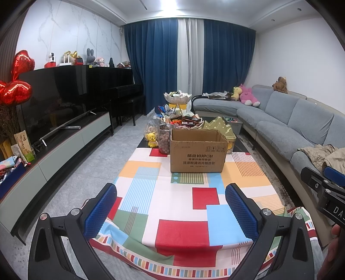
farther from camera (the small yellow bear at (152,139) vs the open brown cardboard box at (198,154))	small yellow bear
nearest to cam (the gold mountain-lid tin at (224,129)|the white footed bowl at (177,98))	gold mountain-lid tin
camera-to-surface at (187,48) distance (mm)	2230
